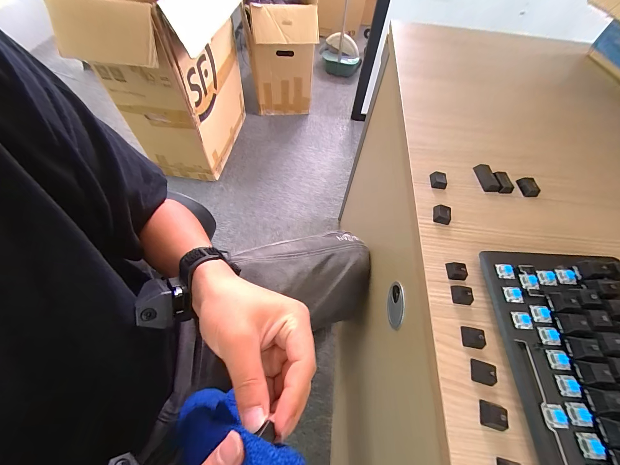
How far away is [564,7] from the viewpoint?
3.817ft

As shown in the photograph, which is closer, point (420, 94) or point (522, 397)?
point (522, 397)

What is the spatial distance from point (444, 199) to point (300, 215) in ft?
2.920

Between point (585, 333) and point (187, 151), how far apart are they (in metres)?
1.223

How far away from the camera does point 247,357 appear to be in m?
0.185

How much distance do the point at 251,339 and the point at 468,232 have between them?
0.263 meters

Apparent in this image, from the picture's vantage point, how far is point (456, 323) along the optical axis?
25.0 centimetres

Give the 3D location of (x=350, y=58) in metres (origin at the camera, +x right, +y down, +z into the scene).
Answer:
(0.252, -1.092, 1.672)

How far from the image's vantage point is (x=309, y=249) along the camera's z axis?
515 millimetres

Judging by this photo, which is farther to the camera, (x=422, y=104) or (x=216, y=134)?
(x=216, y=134)

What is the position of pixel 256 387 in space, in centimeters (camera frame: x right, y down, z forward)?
(-3.7, 10.5, 18.1)

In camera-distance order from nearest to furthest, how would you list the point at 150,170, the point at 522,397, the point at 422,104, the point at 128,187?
the point at 522,397 → the point at 128,187 → the point at 150,170 → the point at 422,104

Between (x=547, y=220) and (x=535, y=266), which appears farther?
(x=547, y=220)

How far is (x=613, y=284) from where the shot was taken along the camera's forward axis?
24.1 cm

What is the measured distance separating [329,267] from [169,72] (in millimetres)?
814

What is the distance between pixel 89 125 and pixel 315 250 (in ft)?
1.214

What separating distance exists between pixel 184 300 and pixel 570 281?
371mm

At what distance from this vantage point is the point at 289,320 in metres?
0.204

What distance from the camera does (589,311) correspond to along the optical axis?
23.0 cm

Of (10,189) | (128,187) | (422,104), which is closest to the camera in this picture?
(10,189)

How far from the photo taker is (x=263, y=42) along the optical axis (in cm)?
112.3

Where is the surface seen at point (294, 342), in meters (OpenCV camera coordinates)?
(-0.011, 0.080, 0.194)

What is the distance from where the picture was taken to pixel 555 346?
8.92 inches
